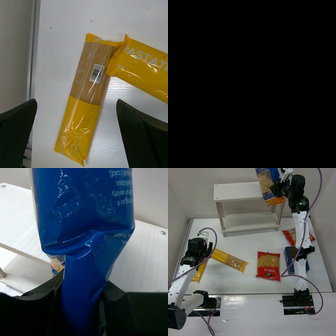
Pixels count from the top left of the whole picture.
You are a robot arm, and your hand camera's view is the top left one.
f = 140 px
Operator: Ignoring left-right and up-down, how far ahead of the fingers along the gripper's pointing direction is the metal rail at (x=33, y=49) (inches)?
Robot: Approximately 10.1 in
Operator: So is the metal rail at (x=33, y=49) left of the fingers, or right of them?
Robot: Left
